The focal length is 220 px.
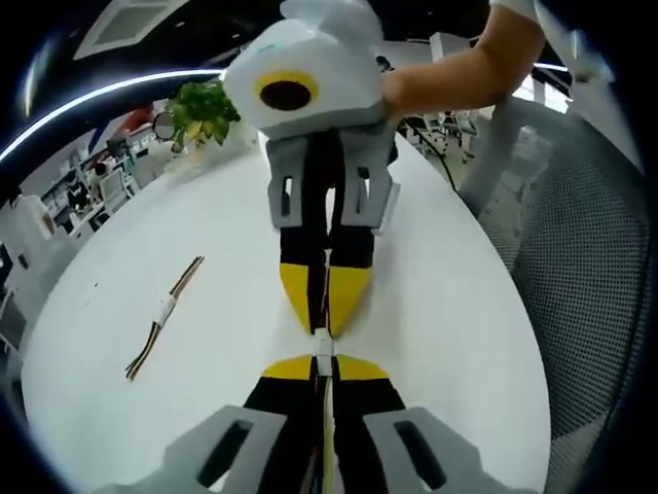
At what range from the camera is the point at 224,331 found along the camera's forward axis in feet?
0.48

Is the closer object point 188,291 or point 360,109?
point 360,109

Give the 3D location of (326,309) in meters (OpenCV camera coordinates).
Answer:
(0.000, 0.035, 0.142)

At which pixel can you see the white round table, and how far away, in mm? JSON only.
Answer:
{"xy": [452, 309], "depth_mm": 134}

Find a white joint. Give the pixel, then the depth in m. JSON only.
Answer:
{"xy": [165, 314], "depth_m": 0.160}

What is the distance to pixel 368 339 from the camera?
0.429ft

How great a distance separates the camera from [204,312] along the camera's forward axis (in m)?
0.16

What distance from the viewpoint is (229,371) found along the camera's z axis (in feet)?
0.40

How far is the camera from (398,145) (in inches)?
18.33

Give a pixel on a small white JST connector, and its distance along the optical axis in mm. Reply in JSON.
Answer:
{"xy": [324, 347], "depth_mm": 127}

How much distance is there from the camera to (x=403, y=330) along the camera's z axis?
0.13 meters

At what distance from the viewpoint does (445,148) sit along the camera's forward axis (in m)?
2.97

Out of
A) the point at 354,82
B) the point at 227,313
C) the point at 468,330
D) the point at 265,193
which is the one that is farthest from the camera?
the point at 265,193

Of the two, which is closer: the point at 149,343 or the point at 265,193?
the point at 149,343

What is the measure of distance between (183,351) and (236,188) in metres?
0.32

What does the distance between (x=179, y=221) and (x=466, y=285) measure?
0.42m

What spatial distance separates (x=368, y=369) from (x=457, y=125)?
397.7cm

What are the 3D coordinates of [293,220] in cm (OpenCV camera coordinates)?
(-2.0, -2.1, 12.9)

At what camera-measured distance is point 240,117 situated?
539 mm

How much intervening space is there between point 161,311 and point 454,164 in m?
3.31
